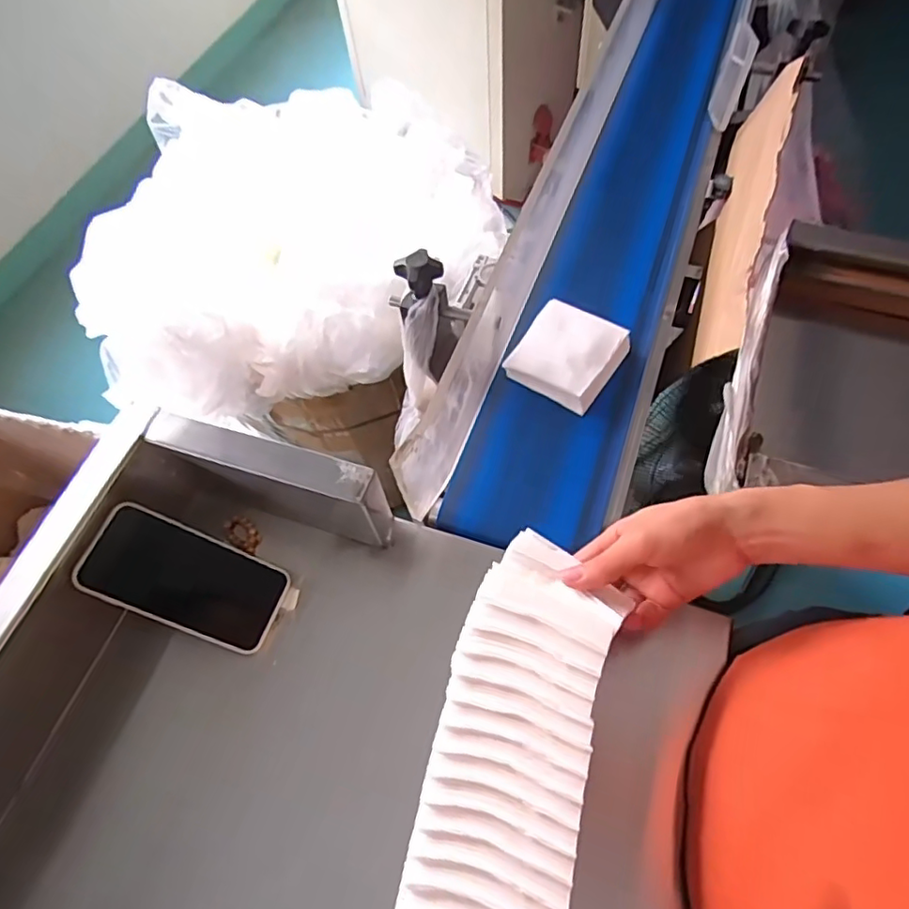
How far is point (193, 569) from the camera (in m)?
0.48
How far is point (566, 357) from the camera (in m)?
0.58
